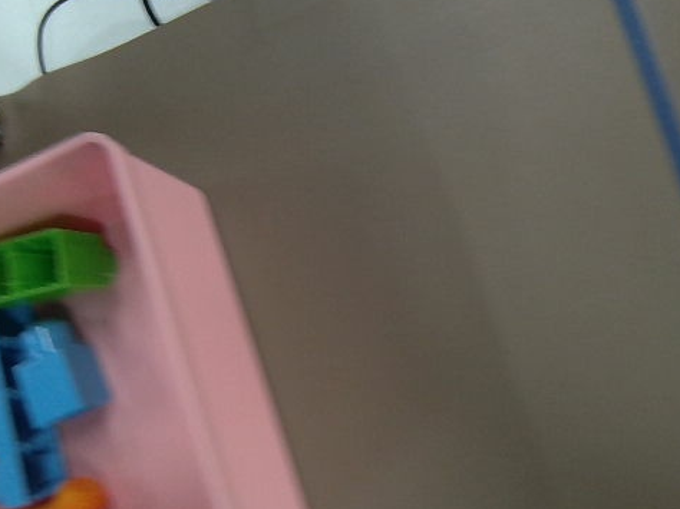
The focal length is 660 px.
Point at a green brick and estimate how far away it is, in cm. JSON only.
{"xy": [49, 264], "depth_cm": 38.4}
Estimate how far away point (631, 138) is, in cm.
34.8
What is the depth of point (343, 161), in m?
0.38
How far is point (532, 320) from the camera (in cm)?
35.5
